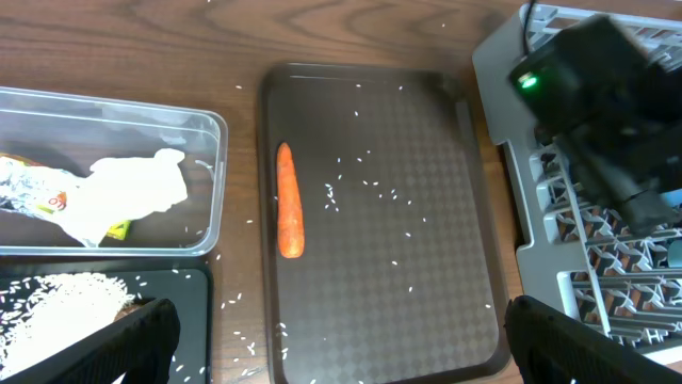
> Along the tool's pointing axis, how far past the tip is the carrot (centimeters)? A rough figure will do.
The approach-axis offset between the TCP and the carrot is 26 cm.
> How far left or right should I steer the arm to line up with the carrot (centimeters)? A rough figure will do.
The side-to-side move that centers the gripper on the carrot is 6 cm to the left.
